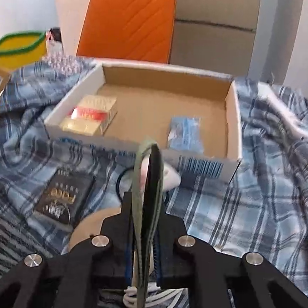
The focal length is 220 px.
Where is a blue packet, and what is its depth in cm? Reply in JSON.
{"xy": [185, 131], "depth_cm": 25.9}
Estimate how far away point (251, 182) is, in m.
0.228
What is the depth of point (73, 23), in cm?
157.3
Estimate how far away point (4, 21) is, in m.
2.130
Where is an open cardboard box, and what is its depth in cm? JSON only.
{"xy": [171, 101], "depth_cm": 35.9}
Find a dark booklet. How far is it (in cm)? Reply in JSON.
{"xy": [66, 197], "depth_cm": 20.5}
